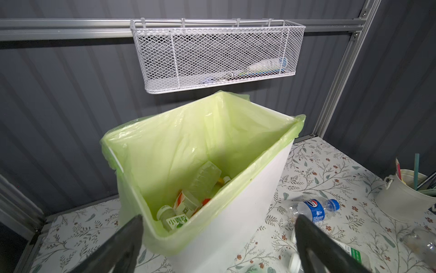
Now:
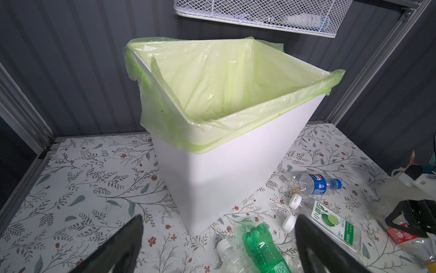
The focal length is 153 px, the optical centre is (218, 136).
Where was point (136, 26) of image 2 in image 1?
[115, 101]
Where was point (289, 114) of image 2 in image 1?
[262, 172]
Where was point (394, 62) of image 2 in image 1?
[357, 75]
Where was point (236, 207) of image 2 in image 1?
[239, 256]
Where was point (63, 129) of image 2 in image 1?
[54, 206]
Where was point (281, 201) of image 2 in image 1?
[283, 237]
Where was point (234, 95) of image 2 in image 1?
[217, 140]
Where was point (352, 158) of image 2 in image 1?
[345, 170]
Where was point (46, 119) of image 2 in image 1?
[36, 201]
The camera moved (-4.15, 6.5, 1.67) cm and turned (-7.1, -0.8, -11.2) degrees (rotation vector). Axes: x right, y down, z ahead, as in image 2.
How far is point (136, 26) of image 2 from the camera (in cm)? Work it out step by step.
Same point in image 1: (115, 101)
Lens distortion: small, but non-square pixels can throw off triangulation
Depth ~ 37.6 cm
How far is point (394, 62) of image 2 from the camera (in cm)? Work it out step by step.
Same point in image 1: (357, 75)
Lens distortion: small, but non-square pixels can throw off triangulation
Depth ~ 57.4 cm
